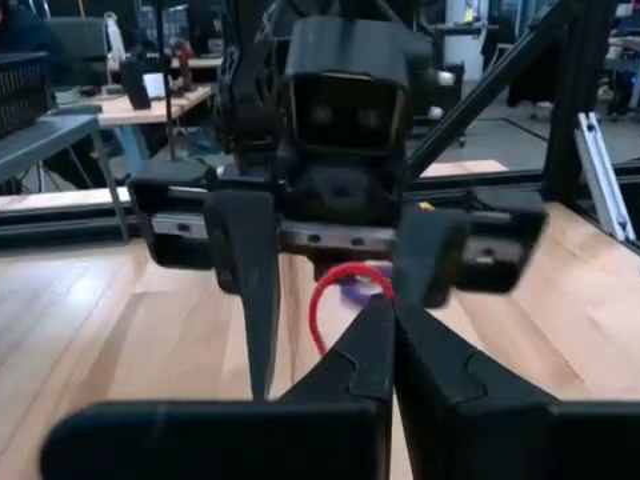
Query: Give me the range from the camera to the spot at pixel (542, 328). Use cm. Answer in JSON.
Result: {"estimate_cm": 30.8}
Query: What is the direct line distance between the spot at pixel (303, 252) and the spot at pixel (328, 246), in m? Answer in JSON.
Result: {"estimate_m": 0.014}
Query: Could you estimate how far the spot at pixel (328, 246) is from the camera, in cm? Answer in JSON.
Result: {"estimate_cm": 19.5}
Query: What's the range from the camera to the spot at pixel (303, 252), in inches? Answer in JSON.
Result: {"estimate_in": 7.9}
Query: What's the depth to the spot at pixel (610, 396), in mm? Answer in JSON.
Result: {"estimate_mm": 247}
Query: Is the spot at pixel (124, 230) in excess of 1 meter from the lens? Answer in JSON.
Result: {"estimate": false}
